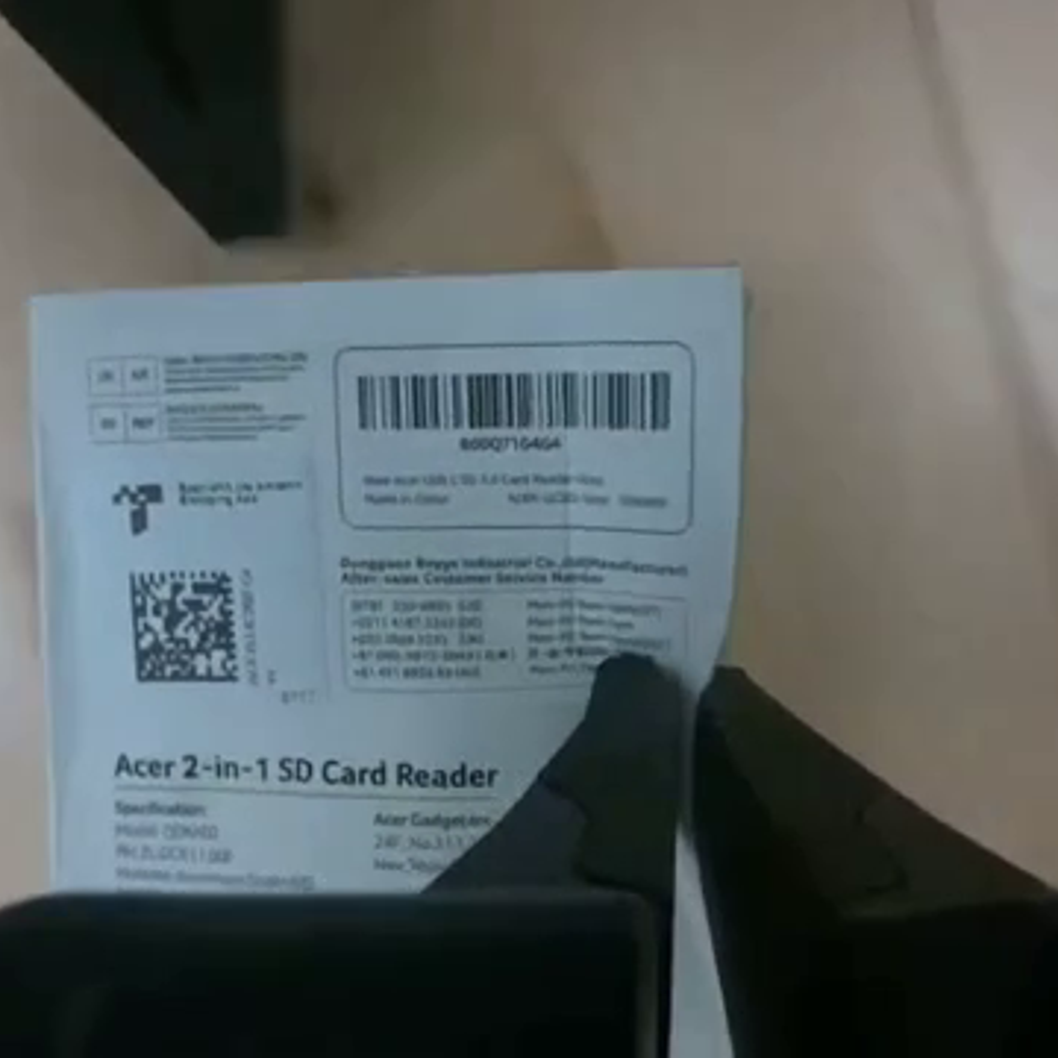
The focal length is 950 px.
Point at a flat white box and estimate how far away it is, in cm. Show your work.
Pixel: (380, 559)
Endpoints: (42, 596), (732, 574)
Apparent span = √((732 - 42)² + (596 - 574)²) = 690 px
Actual span ≈ 8.2 cm
Depth = focal length × actual span / apparent span = 950 × 8.2 / 690 = 11.3 cm
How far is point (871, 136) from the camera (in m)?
0.098
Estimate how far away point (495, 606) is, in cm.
10.7
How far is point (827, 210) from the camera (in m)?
0.099
